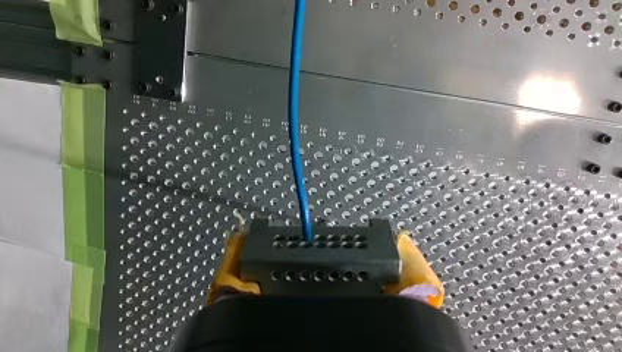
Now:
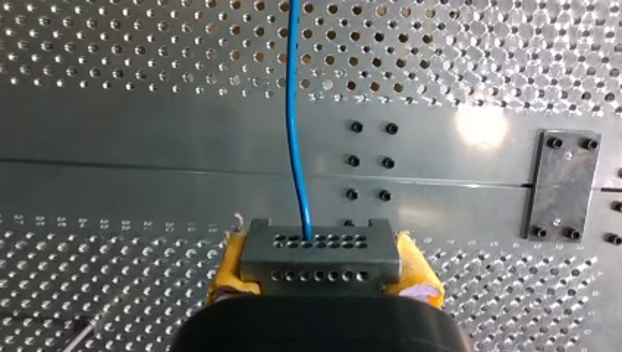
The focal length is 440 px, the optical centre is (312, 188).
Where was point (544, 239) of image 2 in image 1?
out of view
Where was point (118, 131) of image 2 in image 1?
[395, 53]
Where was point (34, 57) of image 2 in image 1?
out of view
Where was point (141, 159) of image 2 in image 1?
[410, 82]
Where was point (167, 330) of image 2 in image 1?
hidden
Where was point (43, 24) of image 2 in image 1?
out of view
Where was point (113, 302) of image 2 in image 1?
[351, 211]
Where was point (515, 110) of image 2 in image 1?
out of view
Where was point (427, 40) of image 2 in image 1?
out of view
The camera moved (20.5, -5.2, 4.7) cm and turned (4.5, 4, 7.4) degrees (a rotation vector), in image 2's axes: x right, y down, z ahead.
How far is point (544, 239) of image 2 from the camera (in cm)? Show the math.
Match in image 1: out of view, so can't triangulate
Estimated depth ≈ 40.1 cm
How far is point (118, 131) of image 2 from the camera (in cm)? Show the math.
Match in image 1: (395, 53)
Lens distortion: small
With the camera's turn undone = (395, 53) rotated by (-4.5, -4, -7.4) degrees = (347, 84)
Shift in x = 347 − 118 = 229 px
Pixels from centre = 347 − 312 = 35 px
Depth = (focal length × move right − pixels from centre × move ahead) / shift = (440 × 20.5 − 35 × 4.7) / 229 = (9020 − 164.5) / 229 = 8855.5 / 229 = 38.7 cm
